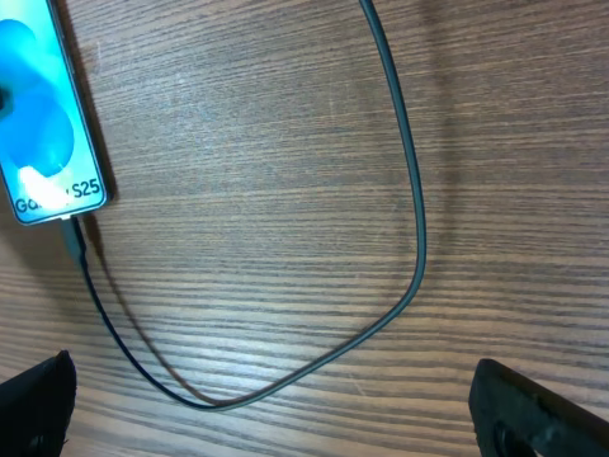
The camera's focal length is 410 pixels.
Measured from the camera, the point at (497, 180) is 17.4cm away.
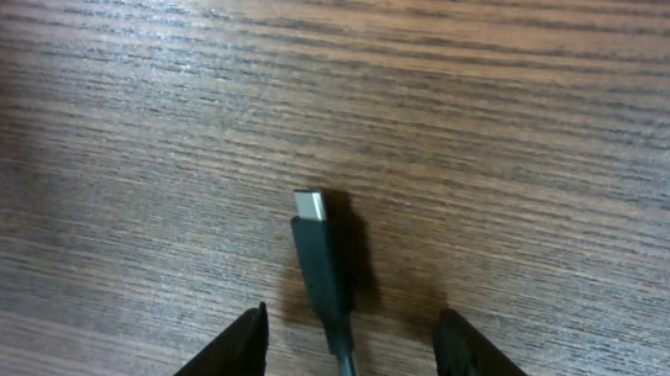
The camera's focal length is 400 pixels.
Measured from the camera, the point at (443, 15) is 7.8cm away.
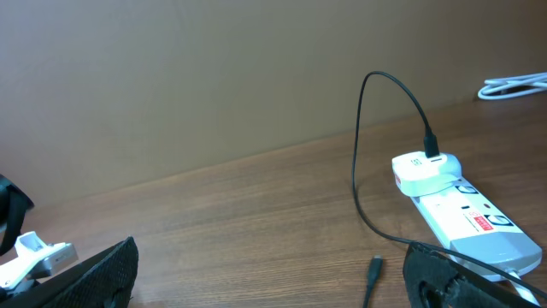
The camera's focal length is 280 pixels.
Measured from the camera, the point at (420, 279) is 8.5cm away.
